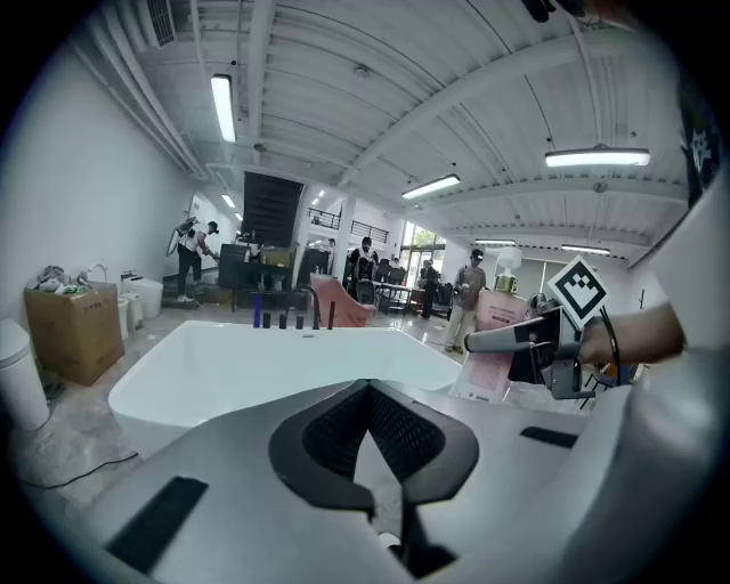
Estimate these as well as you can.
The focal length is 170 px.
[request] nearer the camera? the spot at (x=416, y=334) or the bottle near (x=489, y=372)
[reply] the bottle near (x=489, y=372)
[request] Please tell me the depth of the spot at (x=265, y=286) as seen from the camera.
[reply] 3.16 metres
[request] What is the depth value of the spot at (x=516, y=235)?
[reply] 3.38 metres
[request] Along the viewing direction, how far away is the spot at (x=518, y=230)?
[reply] 3.24 metres
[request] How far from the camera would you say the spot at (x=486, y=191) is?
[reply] 2.38 metres
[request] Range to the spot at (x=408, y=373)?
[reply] 1.10 metres
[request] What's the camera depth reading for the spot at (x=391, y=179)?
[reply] 3.05 metres
